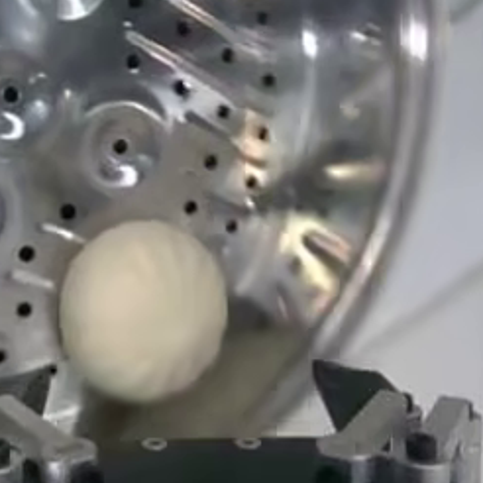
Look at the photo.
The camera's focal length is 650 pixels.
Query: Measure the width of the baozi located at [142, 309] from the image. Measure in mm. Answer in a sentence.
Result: The real-world width of the baozi located at [142, 309] is close to 69 mm.
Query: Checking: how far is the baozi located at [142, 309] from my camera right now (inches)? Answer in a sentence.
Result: The range from the camera to the baozi located at [142, 309] is 10.2 in.
